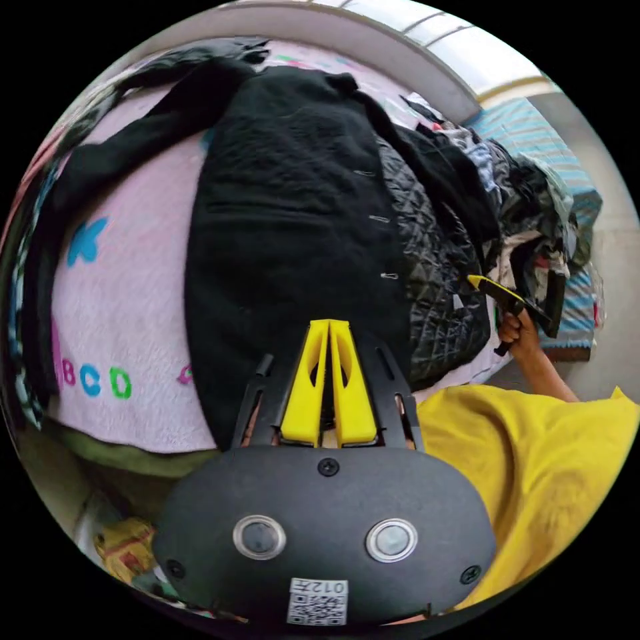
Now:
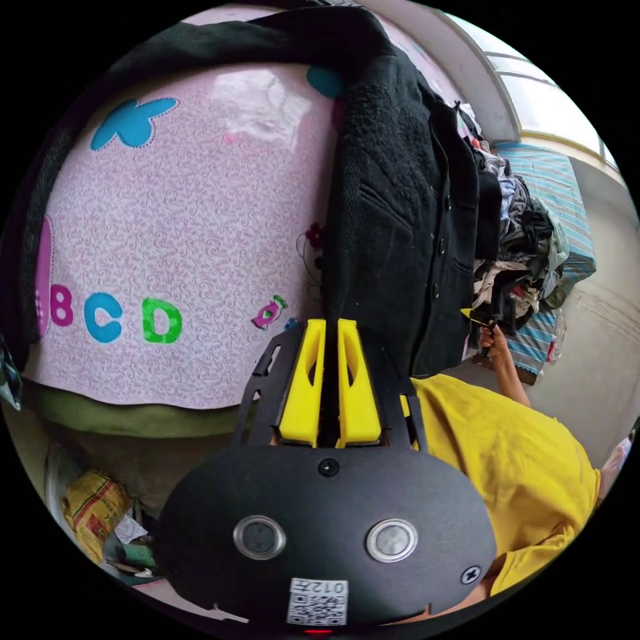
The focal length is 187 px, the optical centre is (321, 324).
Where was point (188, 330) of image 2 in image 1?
[135, 389]
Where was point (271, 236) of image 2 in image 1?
[178, 305]
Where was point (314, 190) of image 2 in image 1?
hidden
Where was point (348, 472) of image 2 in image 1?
on the gripper
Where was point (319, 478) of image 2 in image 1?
on the gripper
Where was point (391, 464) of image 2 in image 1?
on the gripper
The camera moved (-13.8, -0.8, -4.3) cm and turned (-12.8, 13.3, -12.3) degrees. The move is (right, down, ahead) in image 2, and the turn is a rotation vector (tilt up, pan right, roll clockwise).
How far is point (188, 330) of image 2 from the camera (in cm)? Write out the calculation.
Match in image 1: (135, 389)
Lens distortion: too large to triangulate
Estimated depth ≈ 14.0 cm
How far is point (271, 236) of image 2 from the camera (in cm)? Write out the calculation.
Match in image 1: (178, 305)
Lens distortion: too large to triangulate
Estimated depth ≈ 16.5 cm
